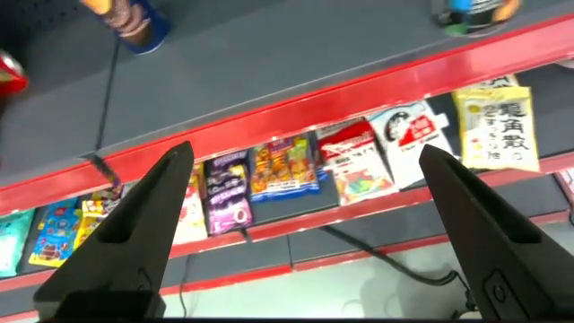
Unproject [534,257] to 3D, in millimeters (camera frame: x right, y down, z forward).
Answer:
(61, 22, 72)

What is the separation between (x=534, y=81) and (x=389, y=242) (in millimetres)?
592

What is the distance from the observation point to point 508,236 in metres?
0.082

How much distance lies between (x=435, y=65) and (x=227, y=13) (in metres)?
0.262

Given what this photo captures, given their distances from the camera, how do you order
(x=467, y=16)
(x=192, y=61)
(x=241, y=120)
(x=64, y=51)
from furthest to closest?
(x=64, y=51) → (x=192, y=61) → (x=241, y=120) → (x=467, y=16)

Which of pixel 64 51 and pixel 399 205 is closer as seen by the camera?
pixel 64 51

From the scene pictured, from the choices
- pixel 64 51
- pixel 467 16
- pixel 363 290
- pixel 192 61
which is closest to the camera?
pixel 467 16

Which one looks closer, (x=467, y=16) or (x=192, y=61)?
(x=467, y=16)

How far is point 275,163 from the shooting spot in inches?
27.70

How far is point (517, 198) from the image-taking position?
0.916 meters

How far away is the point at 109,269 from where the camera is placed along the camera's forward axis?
70 mm

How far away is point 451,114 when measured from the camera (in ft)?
2.161

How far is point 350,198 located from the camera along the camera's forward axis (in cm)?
64.9

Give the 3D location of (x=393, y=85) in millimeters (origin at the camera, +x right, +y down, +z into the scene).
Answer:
(104, -80, 285)

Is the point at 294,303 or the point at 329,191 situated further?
the point at 294,303

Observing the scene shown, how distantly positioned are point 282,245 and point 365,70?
0.872 m

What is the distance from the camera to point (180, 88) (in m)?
0.344

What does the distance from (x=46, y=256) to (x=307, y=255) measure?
0.767 meters

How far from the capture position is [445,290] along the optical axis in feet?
3.175

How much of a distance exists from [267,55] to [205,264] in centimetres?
97.2

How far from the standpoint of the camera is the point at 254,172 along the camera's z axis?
715 mm

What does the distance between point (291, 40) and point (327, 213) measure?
16.90 inches

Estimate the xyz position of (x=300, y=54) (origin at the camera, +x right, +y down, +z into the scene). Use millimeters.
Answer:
(14, -120, 310)
